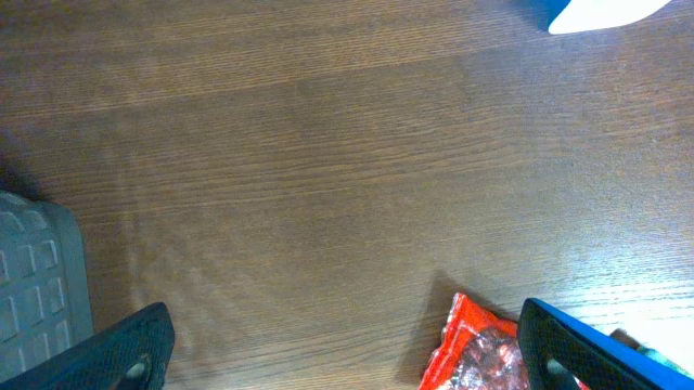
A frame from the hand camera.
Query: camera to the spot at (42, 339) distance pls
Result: 26.2 centimetres.
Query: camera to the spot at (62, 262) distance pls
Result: 29.3 centimetres.
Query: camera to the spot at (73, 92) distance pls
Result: 32.2 centimetres.
